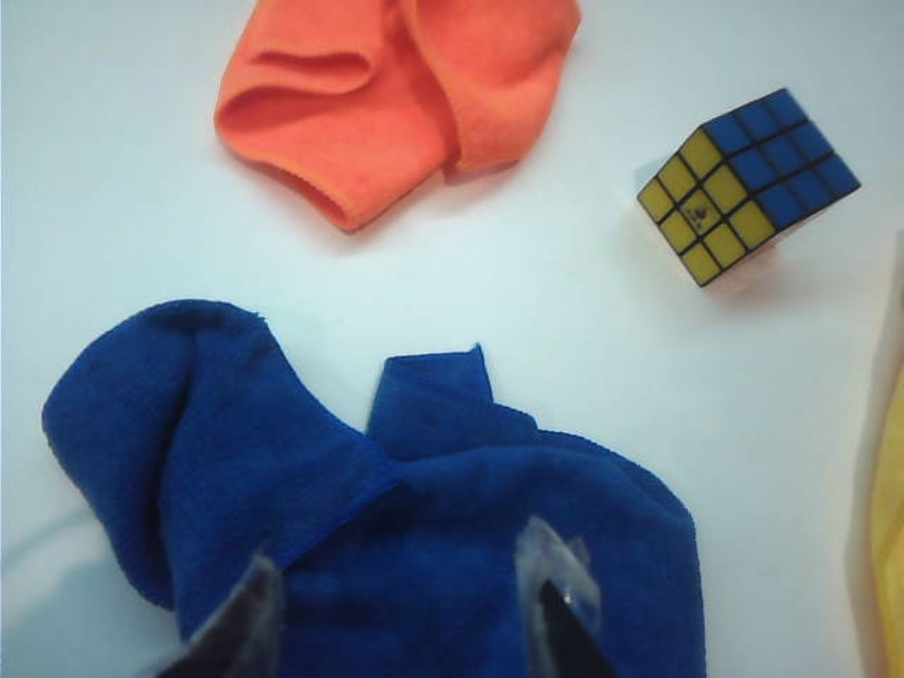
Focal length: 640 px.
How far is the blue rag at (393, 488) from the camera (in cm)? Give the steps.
Physical span ≈ 21.5 cm
Edges: (79, 488), (668, 488)
Span in the image = 668 − 79 = 589 px
Distance from the camera = focal length × physical span ÷ span in the image = 640 × 21.5 ÷ 589 = 23.4 cm
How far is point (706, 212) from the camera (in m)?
0.294
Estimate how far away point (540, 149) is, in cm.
32.6
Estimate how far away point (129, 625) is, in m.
0.218
